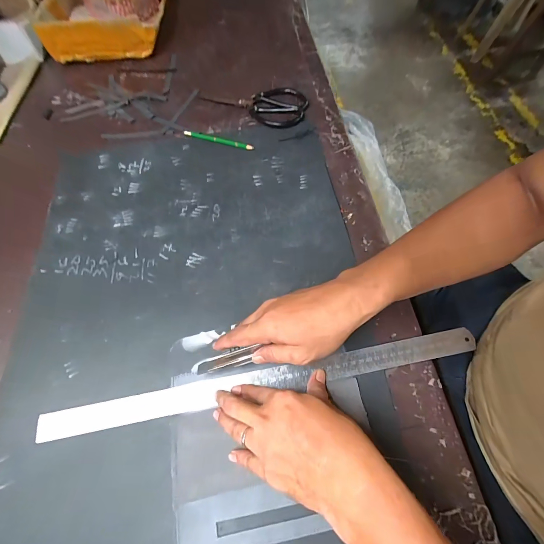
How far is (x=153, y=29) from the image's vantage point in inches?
25.54

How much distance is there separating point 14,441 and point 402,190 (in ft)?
5.180

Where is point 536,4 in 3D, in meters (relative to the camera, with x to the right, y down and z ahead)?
(1.540, -1.556, 1.638)

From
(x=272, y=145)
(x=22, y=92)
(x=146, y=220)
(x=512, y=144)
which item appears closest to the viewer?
(x=146, y=220)

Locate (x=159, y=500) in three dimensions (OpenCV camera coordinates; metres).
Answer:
(-0.119, 0.242, 0.298)

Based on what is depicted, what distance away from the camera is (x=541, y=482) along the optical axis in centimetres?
26.2

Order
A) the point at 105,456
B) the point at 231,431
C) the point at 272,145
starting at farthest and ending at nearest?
the point at 272,145 > the point at 105,456 > the point at 231,431

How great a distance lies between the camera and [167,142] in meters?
0.537

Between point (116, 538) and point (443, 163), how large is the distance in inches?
74.55

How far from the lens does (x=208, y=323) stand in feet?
1.233

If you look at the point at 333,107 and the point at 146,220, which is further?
the point at 333,107

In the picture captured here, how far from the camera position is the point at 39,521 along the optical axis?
11.50 inches

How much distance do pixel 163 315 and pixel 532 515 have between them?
1.600ft

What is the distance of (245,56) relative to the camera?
72.3 centimetres

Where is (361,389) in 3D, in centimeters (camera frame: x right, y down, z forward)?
(10.5, 13.8, 33.0)

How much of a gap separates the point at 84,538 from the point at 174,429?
124 millimetres

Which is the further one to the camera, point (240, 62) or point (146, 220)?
point (240, 62)

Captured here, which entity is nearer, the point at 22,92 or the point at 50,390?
the point at 50,390

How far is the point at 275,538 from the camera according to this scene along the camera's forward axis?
277 mm

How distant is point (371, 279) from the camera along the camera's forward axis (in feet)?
0.904

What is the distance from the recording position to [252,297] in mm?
386

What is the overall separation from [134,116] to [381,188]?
1.059 m

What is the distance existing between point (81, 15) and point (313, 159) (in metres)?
0.888
